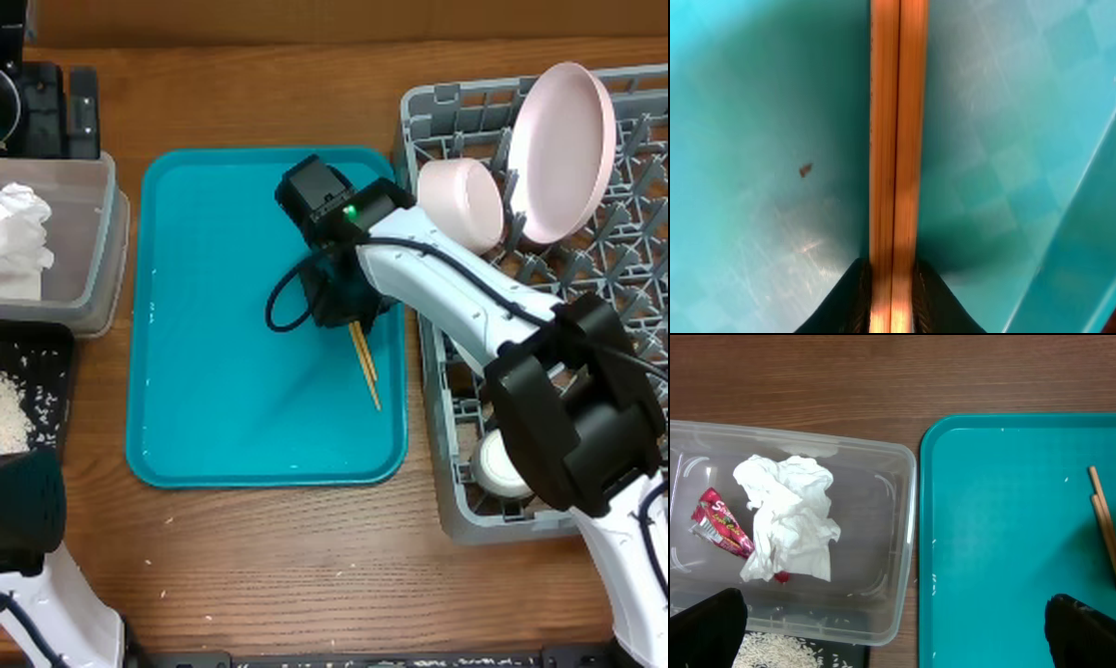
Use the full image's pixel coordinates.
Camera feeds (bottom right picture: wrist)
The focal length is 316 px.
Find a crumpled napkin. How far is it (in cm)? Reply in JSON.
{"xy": [784, 518], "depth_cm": 32.6}
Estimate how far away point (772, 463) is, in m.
0.35
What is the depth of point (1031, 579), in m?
0.37
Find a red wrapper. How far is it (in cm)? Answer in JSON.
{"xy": [722, 522], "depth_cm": 35.2}
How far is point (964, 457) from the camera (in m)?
0.39
